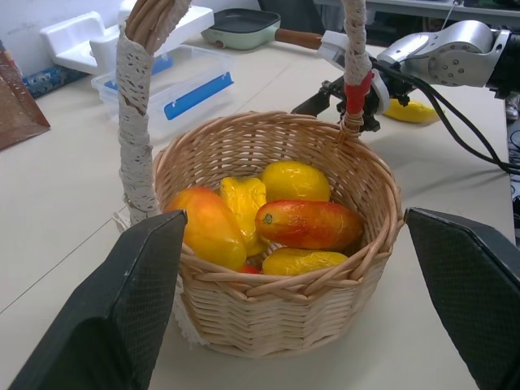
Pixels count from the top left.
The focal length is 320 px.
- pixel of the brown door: Not visible.
- red-orange mango in frame: Yes.
